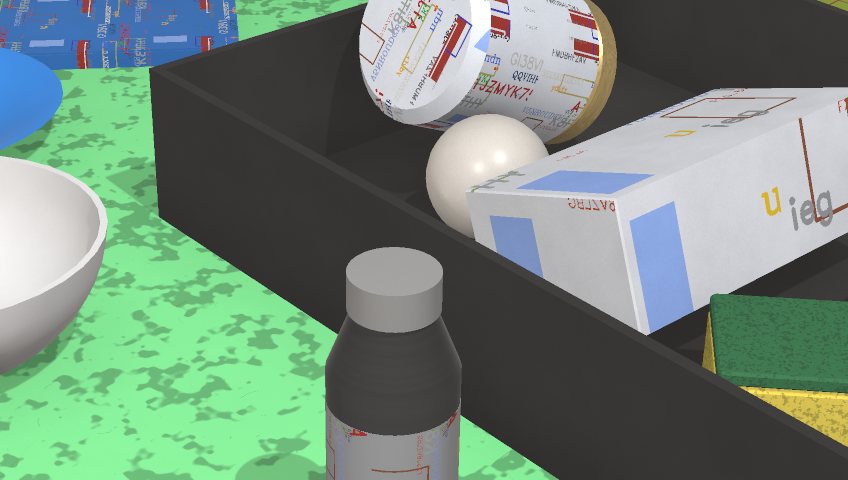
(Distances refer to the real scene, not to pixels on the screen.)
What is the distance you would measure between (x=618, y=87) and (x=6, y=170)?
34.8 cm

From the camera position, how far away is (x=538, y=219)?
0.67 meters

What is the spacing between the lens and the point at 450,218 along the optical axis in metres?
0.75

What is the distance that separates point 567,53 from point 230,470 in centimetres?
27.1

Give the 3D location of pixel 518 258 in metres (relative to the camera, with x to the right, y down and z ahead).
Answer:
(0.038, 0.007, 0.691)

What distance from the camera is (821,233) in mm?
714

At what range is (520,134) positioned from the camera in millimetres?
749

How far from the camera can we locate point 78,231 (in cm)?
70.8

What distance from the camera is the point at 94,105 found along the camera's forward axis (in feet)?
2.95

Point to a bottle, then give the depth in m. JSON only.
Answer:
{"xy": [393, 374], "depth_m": 0.524}

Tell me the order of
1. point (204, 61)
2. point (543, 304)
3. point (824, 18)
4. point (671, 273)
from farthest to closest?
1. point (824, 18)
2. point (204, 61)
3. point (671, 273)
4. point (543, 304)

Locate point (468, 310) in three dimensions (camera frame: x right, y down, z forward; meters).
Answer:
(0.016, 0.026, 0.634)

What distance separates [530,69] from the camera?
0.77 meters

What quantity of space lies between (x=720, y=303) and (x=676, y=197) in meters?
0.04

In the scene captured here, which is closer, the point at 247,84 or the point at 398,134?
the point at 247,84

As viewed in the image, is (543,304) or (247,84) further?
(247,84)

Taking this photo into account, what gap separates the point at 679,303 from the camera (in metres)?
0.66

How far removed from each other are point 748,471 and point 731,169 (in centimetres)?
16.5

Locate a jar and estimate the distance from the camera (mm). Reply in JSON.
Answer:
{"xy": [489, 62], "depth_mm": 751}
